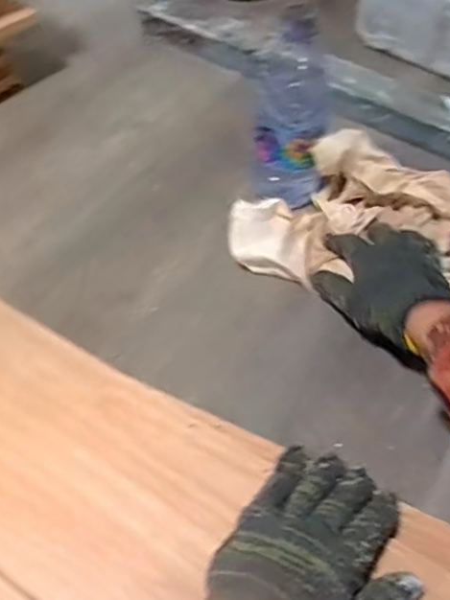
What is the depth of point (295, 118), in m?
0.550
